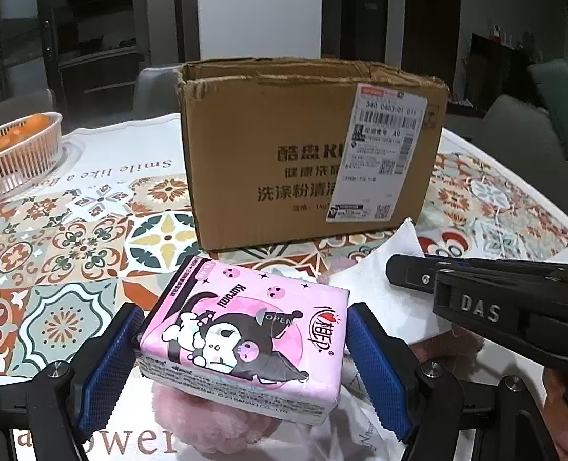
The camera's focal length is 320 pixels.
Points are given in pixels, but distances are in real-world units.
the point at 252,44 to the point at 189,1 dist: 0.35 m
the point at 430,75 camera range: 2.34 m
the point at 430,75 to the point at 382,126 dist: 2.75 m
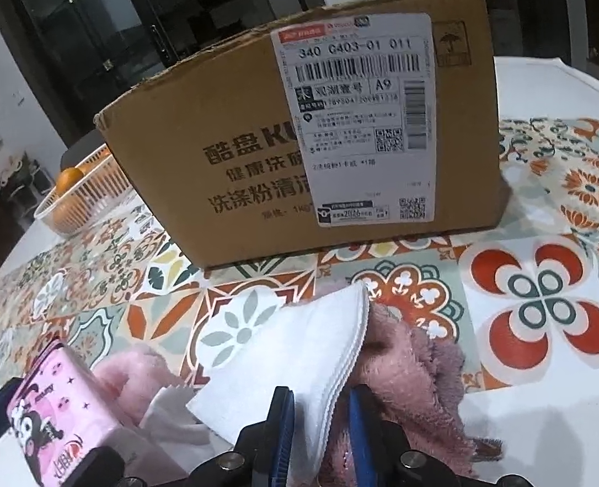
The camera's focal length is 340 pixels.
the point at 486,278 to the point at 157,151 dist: 0.21 m
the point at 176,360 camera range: 0.21 m
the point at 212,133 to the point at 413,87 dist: 0.11 m
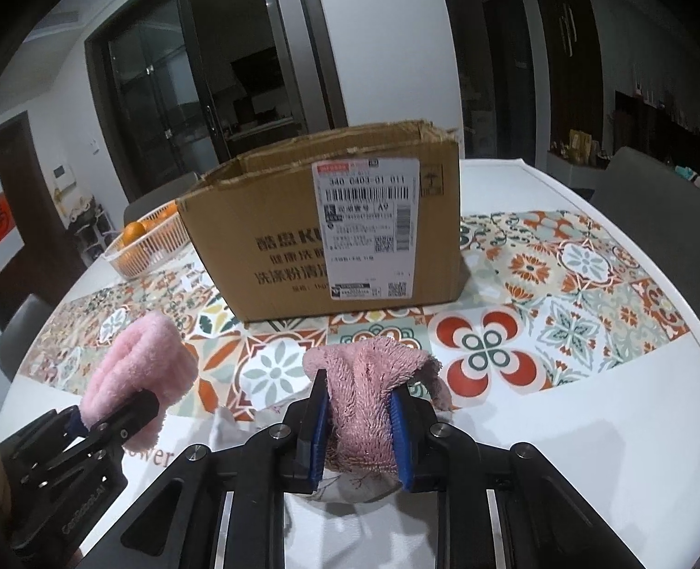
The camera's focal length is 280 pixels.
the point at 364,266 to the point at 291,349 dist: 0.10 m
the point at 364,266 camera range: 0.23 m
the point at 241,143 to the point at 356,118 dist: 2.39 m
